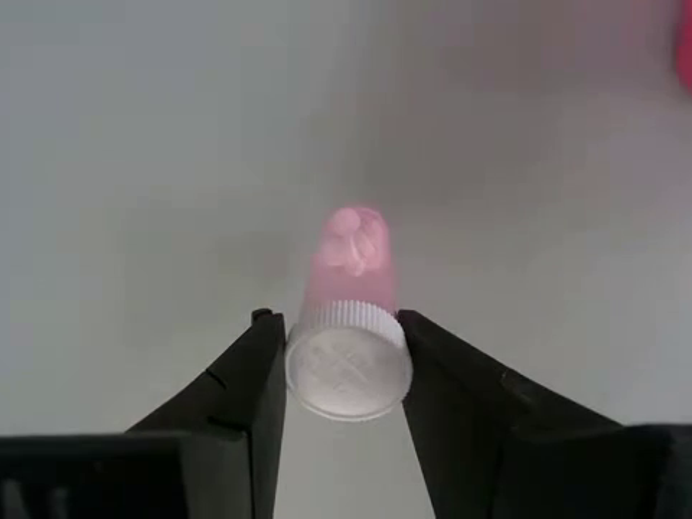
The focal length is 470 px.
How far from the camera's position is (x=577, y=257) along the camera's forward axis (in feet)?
0.550

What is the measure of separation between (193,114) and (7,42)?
0.063 meters

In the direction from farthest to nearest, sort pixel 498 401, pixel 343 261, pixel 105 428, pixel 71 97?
pixel 105 428, pixel 71 97, pixel 343 261, pixel 498 401

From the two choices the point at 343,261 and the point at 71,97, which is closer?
the point at 343,261

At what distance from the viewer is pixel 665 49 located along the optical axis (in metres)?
0.156

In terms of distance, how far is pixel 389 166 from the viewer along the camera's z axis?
15.7 cm

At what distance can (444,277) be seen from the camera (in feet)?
0.543

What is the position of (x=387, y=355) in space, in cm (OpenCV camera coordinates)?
(0.8, 1.8, 9.1)

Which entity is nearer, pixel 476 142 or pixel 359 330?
pixel 359 330

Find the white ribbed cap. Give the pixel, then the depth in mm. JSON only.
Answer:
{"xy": [348, 353], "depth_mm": 90}

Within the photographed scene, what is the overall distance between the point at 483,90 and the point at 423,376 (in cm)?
10.3

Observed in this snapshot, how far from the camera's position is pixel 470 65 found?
15.3cm

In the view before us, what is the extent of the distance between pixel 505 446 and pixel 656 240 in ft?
0.447

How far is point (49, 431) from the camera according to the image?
0.172m

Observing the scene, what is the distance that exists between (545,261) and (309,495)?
0.396 feet

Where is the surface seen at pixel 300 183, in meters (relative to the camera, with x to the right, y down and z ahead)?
(-0.015, -0.025, 0.156)

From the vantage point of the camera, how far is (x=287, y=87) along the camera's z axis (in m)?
0.150

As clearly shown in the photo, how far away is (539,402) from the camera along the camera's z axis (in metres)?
0.069
